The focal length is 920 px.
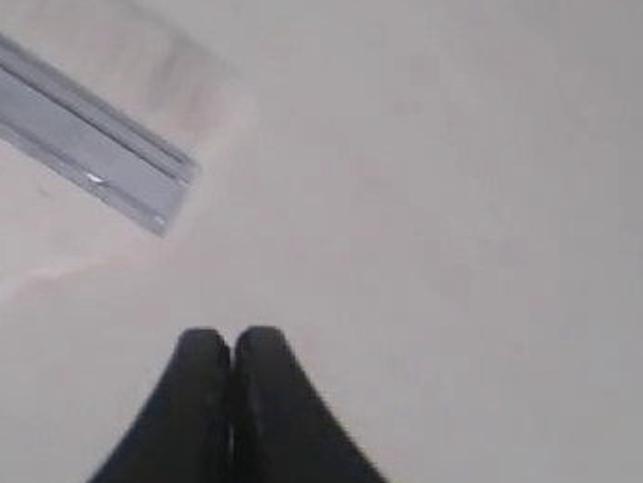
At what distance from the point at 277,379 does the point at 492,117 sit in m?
0.289

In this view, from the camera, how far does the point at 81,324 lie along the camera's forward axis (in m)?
0.257

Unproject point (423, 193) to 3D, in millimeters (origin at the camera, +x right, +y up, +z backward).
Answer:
(37, 18, -345)

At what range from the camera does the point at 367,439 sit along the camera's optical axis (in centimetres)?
30.6

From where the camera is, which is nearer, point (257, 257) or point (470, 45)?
point (257, 257)

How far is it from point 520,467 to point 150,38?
0.195m

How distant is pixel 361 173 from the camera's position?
13.02 inches

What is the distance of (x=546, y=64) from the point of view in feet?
1.314

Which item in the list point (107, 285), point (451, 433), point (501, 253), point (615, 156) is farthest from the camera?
point (615, 156)

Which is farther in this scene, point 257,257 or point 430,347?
point 430,347

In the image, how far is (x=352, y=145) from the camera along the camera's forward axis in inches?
13.05

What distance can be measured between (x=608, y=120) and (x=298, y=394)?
0.345 metres

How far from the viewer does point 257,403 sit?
0.097 meters

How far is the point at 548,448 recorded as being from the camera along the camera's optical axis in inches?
13.80

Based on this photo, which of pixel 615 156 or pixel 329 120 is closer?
pixel 329 120

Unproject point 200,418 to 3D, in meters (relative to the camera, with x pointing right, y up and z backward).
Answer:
(-0.012, -0.017, -0.094)

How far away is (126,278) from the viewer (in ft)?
0.885

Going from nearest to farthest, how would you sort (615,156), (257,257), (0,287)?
1. (0,287)
2. (257,257)
3. (615,156)

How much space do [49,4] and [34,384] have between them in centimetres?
11.8

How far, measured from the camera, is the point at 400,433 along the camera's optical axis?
0.314 metres

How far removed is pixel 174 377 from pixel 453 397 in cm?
24.0

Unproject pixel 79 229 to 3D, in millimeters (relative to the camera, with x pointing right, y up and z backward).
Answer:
(-70, 3, -264)

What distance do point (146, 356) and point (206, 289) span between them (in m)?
0.029
